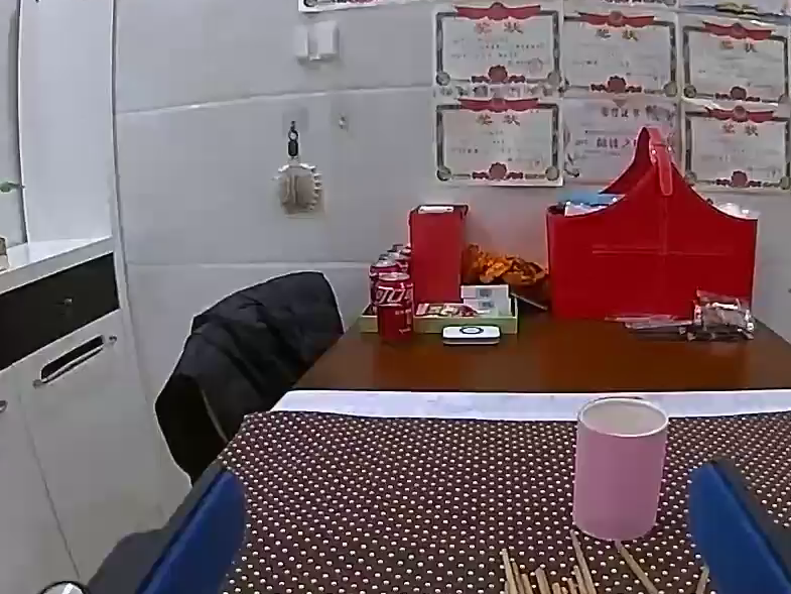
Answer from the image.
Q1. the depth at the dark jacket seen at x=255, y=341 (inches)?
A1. 36.4 in, roughly.

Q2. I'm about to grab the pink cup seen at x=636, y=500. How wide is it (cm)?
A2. About 7.7 cm across.

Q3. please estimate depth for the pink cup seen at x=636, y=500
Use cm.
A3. Its depth is about 50.4 cm.

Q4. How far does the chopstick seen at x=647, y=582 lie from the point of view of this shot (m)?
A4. That's 0.450 m.

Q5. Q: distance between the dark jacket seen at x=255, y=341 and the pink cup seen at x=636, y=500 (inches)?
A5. Approximately 25.3 in.

